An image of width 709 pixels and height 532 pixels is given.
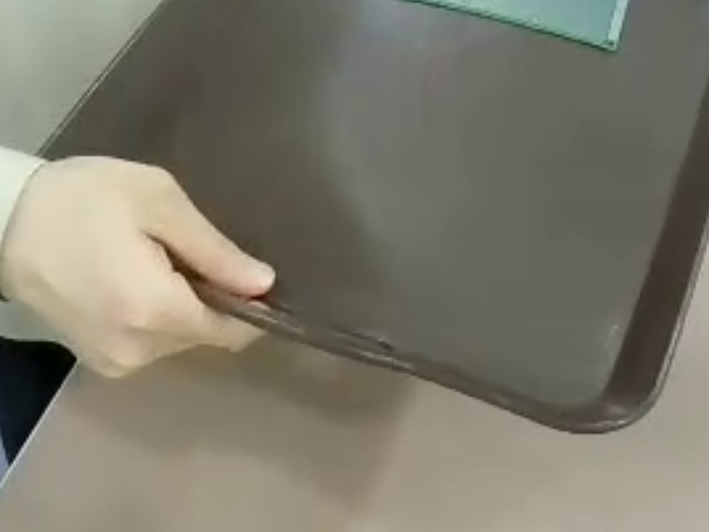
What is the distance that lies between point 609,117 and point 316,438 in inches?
9.73

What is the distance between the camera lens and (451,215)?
0.436m

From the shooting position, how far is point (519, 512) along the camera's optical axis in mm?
534

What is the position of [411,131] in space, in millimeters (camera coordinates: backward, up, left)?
(-466, 66, -28)

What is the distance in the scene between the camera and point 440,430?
22.03 inches

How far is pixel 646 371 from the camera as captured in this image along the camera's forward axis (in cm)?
36.5

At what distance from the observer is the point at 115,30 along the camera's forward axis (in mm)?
549

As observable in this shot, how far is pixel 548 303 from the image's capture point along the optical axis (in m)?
0.409

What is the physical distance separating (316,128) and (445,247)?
9.5 cm

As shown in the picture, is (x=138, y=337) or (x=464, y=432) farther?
(x=464, y=432)

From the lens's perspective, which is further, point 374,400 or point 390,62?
point 374,400

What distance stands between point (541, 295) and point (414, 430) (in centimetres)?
17.6

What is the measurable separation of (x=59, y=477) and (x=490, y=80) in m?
0.329

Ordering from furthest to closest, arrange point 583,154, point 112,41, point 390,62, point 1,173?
point 112,41
point 390,62
point 583,154
point 1,173

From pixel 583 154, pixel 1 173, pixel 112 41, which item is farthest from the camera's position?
pixel 112 41

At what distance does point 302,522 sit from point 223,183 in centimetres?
19.9

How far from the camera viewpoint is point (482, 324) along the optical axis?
1.327 feet

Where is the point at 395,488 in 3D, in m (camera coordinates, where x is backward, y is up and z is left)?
(-0.538, -0.127, -0.024)

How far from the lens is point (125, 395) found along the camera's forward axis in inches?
22.11

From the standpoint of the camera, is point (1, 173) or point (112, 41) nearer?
point (1, 173)

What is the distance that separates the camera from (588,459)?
55.4 cm

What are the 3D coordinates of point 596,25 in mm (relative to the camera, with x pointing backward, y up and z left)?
(-497, 132, -130)

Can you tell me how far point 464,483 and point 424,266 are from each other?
0.176 m
